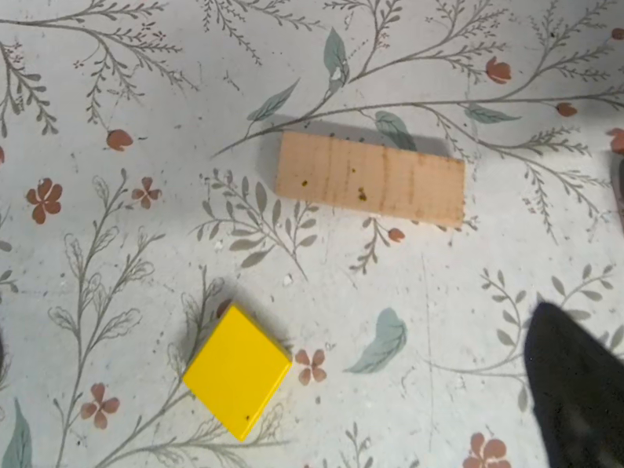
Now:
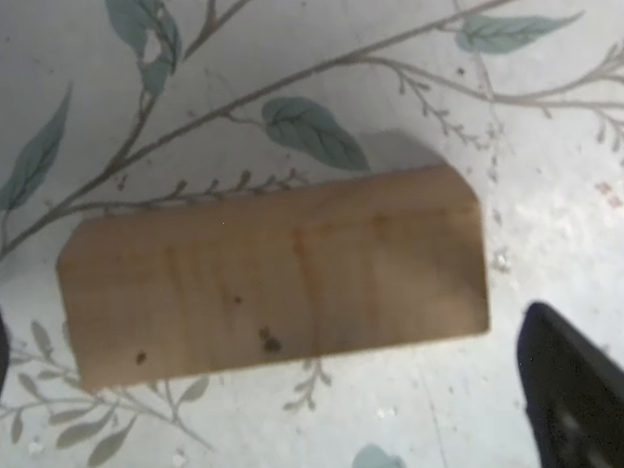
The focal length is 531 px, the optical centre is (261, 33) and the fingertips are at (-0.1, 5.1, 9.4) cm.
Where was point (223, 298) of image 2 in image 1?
[347, 167]
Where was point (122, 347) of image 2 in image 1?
[298, 176]
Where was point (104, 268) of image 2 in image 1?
[301, 138]
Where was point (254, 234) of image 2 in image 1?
[366, 145]
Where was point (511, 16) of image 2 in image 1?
[489, 109]
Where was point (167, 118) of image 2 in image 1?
[334, 104]
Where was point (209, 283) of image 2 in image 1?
[343, 158]
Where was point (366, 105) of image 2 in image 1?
[420, 125]
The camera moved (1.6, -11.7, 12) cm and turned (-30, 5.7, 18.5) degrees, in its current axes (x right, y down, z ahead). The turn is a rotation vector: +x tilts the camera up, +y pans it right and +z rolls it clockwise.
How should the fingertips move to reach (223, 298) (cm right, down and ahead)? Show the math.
In image 1: (347, 167)
Lens distortion: small
Corrected for the turn = (347, 167) rotated by (30, -5.7, -18.5) degrees = (287, -139)
Disparity in y = -139 - 298 = -437 px
Pixels from centre = -139 - 33 = -172 px
Depth = (focal length * move down - pixels from centre * move ahead) / disparity = (531 * (-11.7) - (-172) * 12) / (-437) = (-6212.7 - (-2064)) / (-437) = -4148.7 / (-437) = 9.5 cm
Right of the camera ~ -0.7 cm
Down from the camera ~ 4.4 cm
From the fingertips = (right, down, depth) - fingertips = (-0.7, 4.4, 9.5) - (-0.1, 5.1, 9.4) = (-0.6, -0.7, 0.1) cm
Between the fingers? yes
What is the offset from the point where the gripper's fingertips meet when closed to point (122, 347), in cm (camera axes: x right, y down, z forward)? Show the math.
In image 1: (298, 176)
Lens distortion: small
Corrected for the turn = (298, 176) rotated by (30, -5.7, -18.5) degrees = (243, -115)
Disparity in y = -115 - 347 = -462 px
Pixels from centre = -115 - 33 = -148 px
Depth = (focal length * move down - pixels from centre * move ahead) / disparity = (531 * (-11.7) - (-148) * 12) / (-462) = (-6212.7 - (-1776)) / (-462) = -4436.7 / (-462) = 9.6 cm
Right of the camera ~ -2.5 cm
Down from the camera ~ 5.3 cm
From the fingertips = (right, down, depth) - fingertips = (-2.5, 5.3, 9.6) - (-0.1, 5.1, 9.4) = (-2.4, 0.2, 0.2) cm
Between the fingers? maybe
